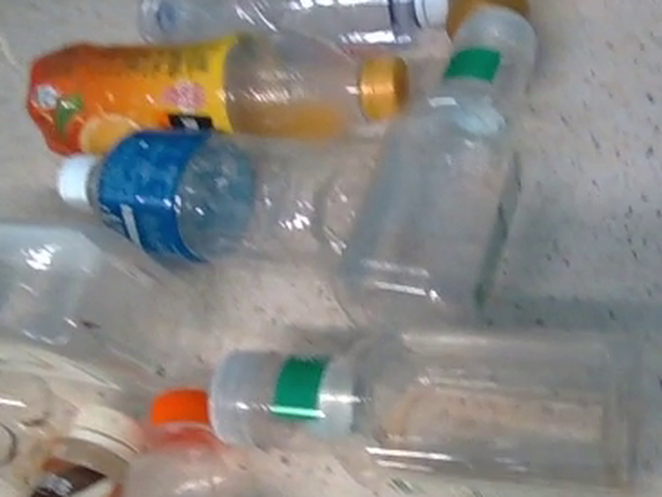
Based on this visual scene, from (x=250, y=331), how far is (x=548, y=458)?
152 millimetres

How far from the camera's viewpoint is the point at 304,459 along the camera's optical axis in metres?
0.304

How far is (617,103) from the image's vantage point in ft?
1.126

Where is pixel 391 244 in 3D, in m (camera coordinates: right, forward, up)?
(0.024, 0.282, 0.001)

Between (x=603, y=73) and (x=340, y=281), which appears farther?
(x=603, y=73)

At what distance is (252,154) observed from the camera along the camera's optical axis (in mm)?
328

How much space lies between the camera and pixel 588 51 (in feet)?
1.197

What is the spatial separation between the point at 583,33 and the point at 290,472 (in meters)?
0.269

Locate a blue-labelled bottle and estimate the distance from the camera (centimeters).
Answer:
(176, 194), 32.4 centimeters

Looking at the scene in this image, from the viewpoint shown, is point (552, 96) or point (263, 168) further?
point (552, 96)

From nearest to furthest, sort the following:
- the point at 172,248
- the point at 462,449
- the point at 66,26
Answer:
the point at 462,449 → the point at 172,248 → the point at 66,26

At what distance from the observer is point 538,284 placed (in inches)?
12.18

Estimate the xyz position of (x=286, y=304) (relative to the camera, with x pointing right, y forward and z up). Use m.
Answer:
(-0.021, 0.347, -0.028)

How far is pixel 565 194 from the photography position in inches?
12.90

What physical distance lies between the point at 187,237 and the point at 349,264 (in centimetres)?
8.7

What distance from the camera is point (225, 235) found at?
1.065 ft

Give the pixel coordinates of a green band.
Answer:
[299,387]

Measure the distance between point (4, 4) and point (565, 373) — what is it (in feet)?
1.638

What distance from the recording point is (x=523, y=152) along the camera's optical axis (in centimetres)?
34.7
